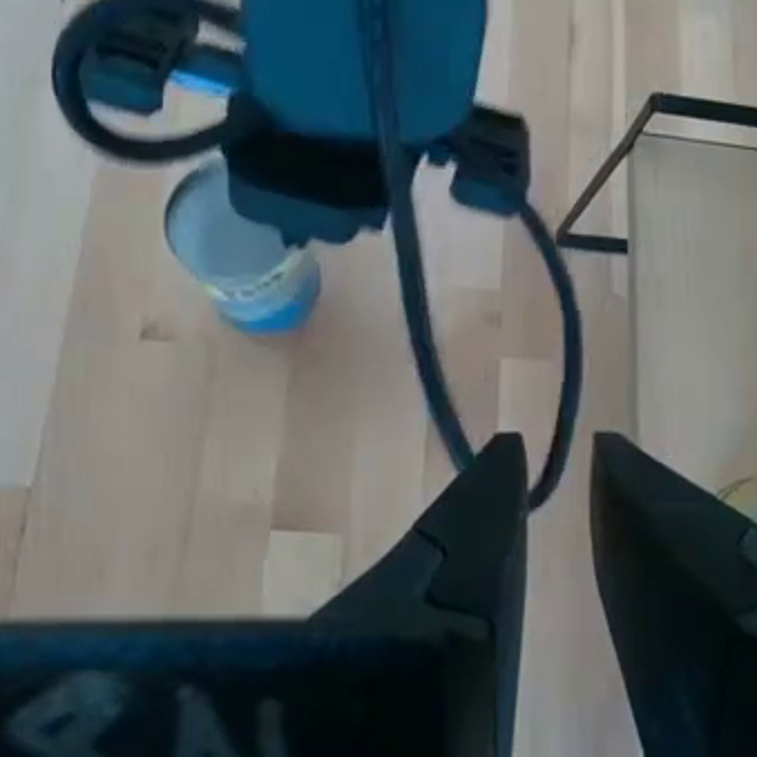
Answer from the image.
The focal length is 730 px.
- Should you shift left or right to be lined up with the blue-labelled can @ (257, 275)?
- In the photo, the blue-labelled can @ (257, 275) is found to the left of the gripper.
- Forward gap along the gripper's axis between gripper tips and the blue-labelled can @ (257, 275) in cm?
- The approach depth from the fingertips to the blue-labelled can @ (257, 275) is about 27.0 cm.
